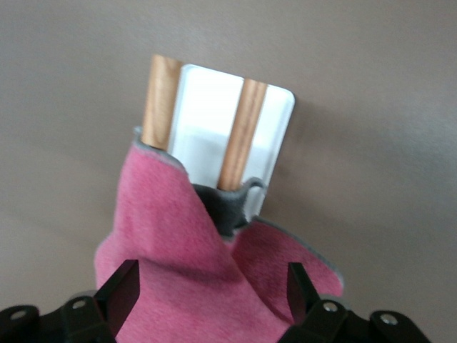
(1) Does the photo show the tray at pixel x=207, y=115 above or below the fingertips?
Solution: above
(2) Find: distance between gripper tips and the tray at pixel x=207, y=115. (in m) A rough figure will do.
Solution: roughly 0.15 metres
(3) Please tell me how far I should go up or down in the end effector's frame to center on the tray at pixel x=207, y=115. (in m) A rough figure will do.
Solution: up by 0.11 metres
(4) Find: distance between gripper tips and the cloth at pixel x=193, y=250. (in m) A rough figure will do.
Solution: roughly 0.03 metres
